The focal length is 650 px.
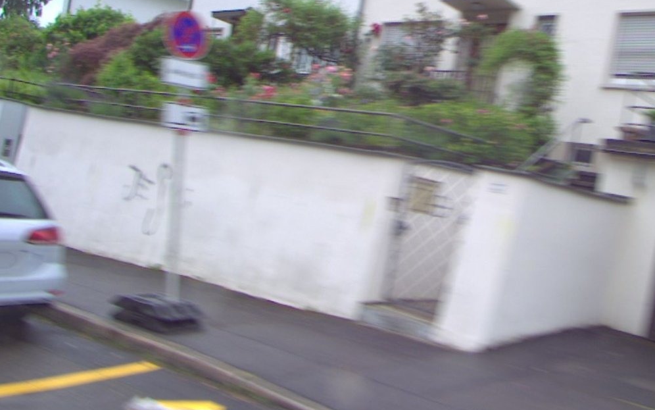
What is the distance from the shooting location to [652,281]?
25.5 feet

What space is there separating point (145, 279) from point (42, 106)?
7181 millimetres

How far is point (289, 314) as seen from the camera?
7844mm

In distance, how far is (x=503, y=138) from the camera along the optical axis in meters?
9.04

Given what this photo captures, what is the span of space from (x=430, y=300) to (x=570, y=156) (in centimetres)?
570

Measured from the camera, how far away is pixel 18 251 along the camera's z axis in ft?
18.6

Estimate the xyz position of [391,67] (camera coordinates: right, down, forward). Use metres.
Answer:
(1.36, -2.78, 13.68)

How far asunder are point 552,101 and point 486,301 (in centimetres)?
565

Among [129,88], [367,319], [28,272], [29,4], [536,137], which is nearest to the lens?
[28,272]

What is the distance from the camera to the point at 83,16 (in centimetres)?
2429

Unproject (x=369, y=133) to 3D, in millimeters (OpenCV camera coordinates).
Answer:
(579, -913, 8623)

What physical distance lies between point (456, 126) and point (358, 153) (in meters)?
1.51

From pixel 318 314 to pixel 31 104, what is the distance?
9.49 meters

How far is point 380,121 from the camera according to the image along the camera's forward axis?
841 cm

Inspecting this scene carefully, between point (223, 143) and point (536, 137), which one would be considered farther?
point (536, 137)

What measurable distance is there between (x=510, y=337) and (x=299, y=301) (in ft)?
8.86

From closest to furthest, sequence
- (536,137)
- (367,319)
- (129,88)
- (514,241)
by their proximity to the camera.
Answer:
1. (514,241)
2. (367,319)
3. (536,137)
4. (129,88)

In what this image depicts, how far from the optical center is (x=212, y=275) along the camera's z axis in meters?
9.25

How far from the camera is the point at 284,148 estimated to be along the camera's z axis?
8.78 m

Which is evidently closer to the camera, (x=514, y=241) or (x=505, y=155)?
(x=514, y=241)

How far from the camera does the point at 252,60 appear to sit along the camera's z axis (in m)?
14.6

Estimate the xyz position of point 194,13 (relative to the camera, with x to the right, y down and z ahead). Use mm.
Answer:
(-1129, -1619, 6055)

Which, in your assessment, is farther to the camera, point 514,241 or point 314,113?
point 314,113
